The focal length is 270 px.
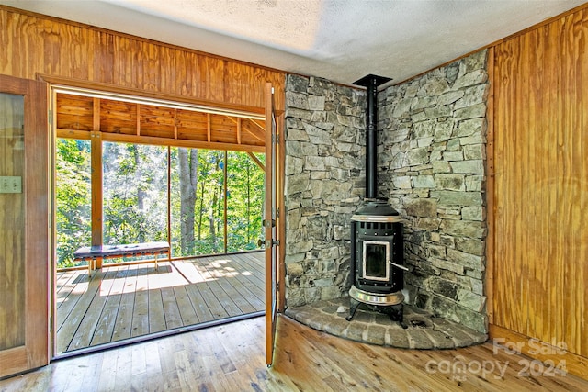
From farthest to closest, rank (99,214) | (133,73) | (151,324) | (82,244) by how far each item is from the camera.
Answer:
1. (82,244)
2. (99,214)
3. (151,324)
4. (133,73)

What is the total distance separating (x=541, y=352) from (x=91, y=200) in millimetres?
6432

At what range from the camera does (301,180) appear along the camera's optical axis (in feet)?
10.1

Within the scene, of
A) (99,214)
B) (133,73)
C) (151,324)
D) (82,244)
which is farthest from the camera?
(82,244)

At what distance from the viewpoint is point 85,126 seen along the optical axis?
5020 millimetres

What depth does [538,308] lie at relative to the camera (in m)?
2.14

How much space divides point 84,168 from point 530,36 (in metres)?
7.11

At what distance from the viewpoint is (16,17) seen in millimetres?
1979

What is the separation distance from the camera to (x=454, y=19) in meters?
2.05

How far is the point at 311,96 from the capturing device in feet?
10.3

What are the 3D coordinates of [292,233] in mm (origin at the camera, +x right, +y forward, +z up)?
(-15, 3043, -420)

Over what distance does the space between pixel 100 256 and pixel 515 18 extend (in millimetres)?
5961

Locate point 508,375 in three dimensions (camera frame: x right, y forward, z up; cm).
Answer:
(155, 197, -130)

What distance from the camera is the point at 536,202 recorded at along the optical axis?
2174mm

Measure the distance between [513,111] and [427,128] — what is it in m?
0.76

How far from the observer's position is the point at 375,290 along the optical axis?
104 inches

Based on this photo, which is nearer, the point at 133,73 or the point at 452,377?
the point at 452,377

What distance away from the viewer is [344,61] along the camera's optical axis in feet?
8.94

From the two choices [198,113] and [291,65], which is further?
[198,113]

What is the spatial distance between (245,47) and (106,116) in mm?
4173

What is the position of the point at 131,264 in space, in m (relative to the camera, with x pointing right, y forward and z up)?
(-3.25, 5.47, -1.38)

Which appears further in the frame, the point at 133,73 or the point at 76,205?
the point at 76,205

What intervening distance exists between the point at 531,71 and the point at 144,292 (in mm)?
4918
